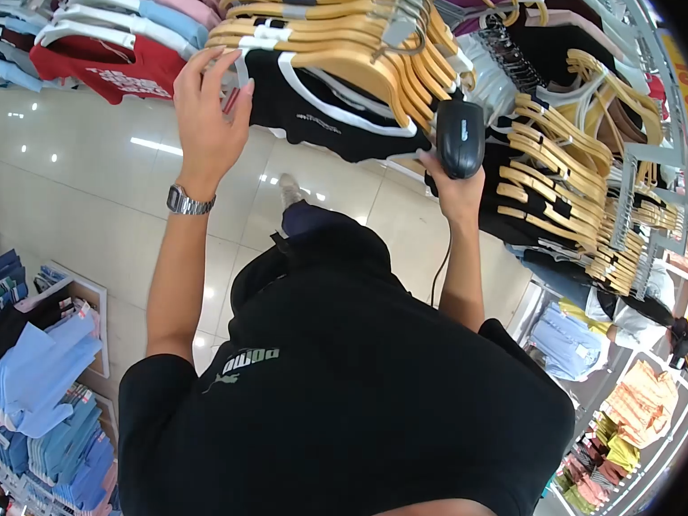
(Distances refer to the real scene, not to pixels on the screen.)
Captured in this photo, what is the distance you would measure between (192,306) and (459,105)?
0.456 meters

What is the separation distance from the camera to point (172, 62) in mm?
289

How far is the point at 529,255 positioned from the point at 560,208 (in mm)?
628

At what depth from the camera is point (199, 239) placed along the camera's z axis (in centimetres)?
30.8

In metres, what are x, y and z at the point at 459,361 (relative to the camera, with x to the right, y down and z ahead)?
(0.210, 0.182, 0.434)

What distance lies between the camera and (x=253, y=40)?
0.797 feet

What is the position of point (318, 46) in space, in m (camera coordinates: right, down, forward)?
(-0.019, -0.229, 0.232)

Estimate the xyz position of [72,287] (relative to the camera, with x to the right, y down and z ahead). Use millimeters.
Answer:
(-1512, 181, 969)

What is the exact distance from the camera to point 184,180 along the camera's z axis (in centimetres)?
26.6

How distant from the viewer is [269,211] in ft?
4.025

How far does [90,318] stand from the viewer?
2.874 feet

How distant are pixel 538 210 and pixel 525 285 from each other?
5.626ft

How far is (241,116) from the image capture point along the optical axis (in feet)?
0.845

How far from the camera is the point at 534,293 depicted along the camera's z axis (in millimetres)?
1686

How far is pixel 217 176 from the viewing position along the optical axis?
27.3 cm

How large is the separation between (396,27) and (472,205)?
0.853ft
